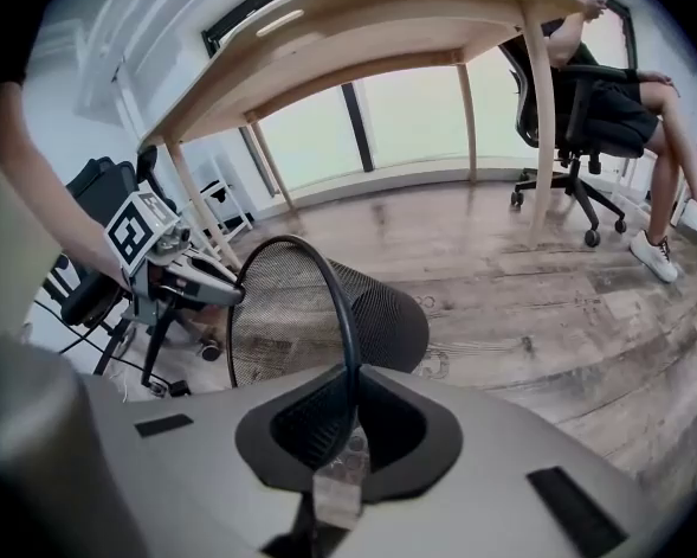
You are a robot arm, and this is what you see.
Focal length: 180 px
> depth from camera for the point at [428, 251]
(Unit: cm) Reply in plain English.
Seen from the camera, the point at [428, 251] lies at a depth of 57.1 centimeters.
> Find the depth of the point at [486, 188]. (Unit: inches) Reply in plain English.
The point at [486, 188] lies at roughly 30.6 inches from the camera.
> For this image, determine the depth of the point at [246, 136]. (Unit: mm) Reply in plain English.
The point at [246, 136] sits 1159 millimeters from the camera.
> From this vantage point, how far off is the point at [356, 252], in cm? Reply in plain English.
The distance from the camera to the point at [356, 252] is 68.0 centimeters.
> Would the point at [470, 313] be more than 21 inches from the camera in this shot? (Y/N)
N
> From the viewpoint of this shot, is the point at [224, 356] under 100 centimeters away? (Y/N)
Y
